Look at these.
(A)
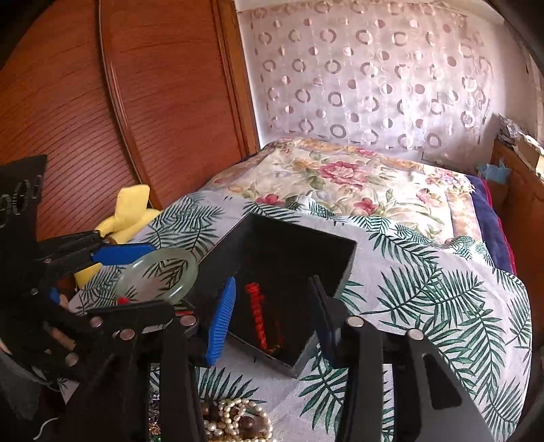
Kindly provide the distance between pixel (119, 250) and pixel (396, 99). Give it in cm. 201.3 cm
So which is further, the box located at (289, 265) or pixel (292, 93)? Pixel (292, 93)
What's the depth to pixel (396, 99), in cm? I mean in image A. 129.5 cm
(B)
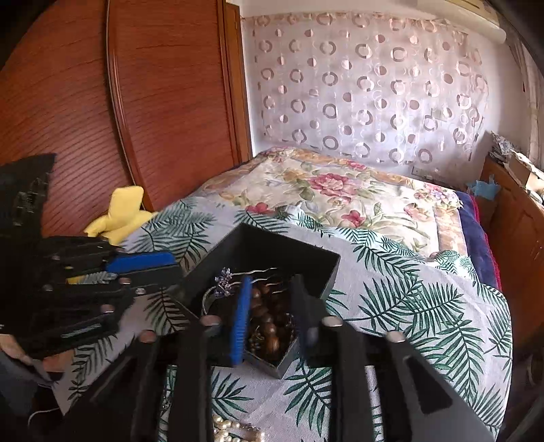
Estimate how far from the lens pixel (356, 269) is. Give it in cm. 25.6 cm
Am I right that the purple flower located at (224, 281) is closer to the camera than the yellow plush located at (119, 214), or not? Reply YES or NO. YES
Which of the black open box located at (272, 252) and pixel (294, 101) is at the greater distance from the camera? Pixel (294, 101)
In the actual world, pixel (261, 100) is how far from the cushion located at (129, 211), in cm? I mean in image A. 196.4 cm
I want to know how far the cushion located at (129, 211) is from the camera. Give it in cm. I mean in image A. 53.3 cm
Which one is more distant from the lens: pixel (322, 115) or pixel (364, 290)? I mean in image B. Pixel (322, 115)
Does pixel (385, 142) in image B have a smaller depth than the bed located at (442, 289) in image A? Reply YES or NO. NO
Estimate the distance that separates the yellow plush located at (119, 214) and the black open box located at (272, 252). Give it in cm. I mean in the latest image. 54.6 cm
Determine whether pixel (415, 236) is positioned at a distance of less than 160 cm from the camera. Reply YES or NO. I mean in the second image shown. YES
